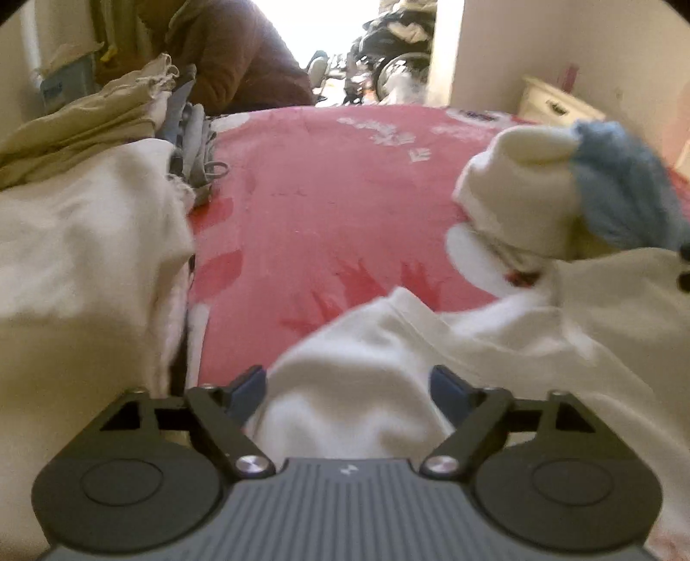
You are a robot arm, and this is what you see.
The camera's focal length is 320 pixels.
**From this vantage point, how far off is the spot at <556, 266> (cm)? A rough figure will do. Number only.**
23

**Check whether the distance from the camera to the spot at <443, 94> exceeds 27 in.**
Yes

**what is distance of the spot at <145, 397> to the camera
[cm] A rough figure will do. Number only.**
8

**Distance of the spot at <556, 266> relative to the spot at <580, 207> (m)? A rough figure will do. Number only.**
0.06

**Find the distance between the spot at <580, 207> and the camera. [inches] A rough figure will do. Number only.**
9

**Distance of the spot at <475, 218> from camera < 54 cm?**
Yes

